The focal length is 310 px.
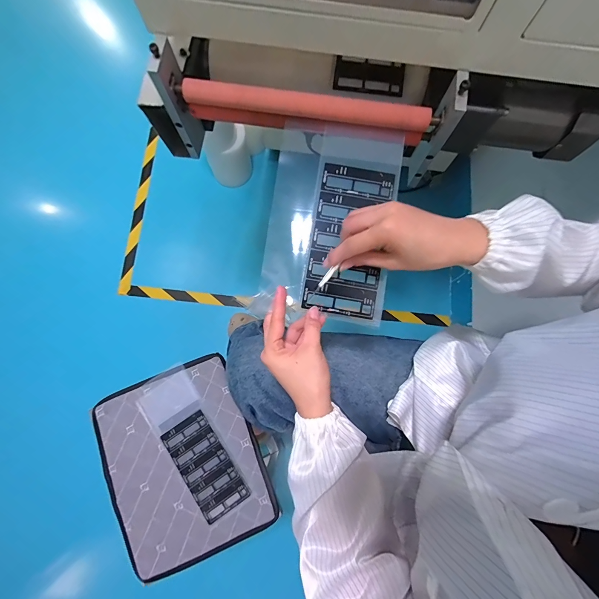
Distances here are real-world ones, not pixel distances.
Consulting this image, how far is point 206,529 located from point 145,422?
220mm

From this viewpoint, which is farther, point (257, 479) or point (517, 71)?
point (257, 479)

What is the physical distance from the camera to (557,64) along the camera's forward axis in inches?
12.46

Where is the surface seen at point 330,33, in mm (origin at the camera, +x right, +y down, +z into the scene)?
(34, -285, 337)

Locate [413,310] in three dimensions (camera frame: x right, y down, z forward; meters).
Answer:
(0.390, 0.039, 1.083)

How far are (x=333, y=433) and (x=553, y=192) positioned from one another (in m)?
0.693

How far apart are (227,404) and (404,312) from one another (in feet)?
2.342

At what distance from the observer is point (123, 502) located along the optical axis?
565 mm

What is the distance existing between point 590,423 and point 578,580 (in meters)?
0.089

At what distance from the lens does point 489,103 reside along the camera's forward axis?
399 millimetres

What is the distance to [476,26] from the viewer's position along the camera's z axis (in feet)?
0.977

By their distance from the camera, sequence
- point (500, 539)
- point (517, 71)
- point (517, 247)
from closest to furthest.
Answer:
point (500, 539) → point (517, 247) → point (517, 71)

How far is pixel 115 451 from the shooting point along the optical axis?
584 millimetres

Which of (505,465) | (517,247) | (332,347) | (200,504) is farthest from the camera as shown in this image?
(200,504)

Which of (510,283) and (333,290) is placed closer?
(510,283)

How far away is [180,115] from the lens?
15.87 inches

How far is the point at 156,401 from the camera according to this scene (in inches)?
23.74

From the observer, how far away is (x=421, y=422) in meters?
0.424

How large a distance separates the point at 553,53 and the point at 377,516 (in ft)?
1.632

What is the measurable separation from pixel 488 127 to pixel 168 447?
0.726 meters

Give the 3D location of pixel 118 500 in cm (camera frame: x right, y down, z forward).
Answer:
(-32.4, 35.9, 56.3)

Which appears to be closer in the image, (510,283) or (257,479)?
(510,283)

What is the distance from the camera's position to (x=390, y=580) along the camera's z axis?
0.300 metres
